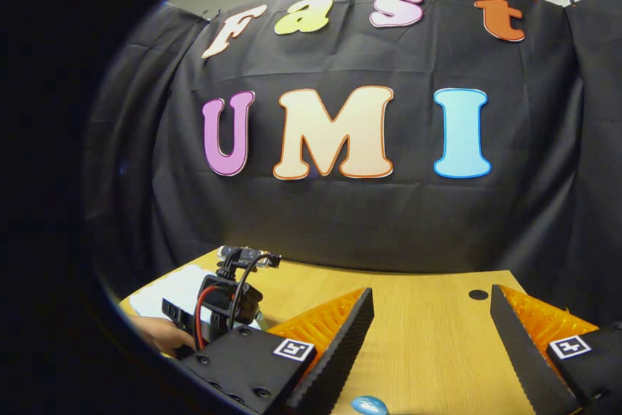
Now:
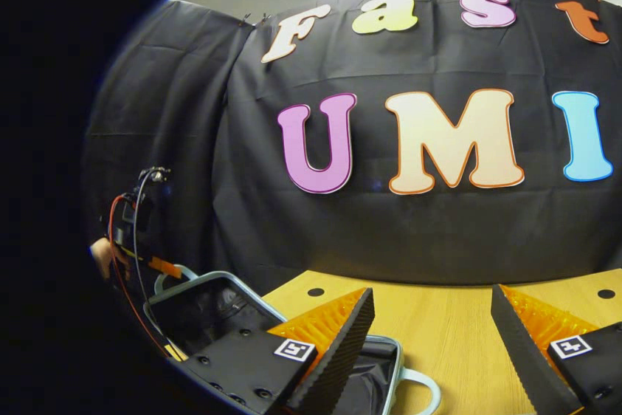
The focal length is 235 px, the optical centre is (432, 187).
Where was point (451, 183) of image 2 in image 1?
[323, 171]
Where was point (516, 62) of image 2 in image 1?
[407, 60]
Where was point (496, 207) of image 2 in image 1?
[364, 197]
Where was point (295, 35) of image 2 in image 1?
[231, 34]
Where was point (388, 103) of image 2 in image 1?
[281, 99]
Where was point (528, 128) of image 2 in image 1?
[404, 124]
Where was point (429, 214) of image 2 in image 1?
[306, 199]
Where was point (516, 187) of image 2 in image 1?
[384, 179]
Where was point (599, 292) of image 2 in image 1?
[471, 292]
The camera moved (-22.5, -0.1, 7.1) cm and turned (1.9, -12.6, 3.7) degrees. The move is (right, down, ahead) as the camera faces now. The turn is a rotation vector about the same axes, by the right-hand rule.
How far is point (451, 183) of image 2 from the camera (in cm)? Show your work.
Same point in image 1: (323, 171)
Lens distortion: too large to triangulate
Depth by eye ≈ 62.6 cm
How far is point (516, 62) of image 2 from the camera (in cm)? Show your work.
Same point in image 1: (407, 60)
Lens distortion: too large to triangulate
Depth by eye ≈ 59.7 cm
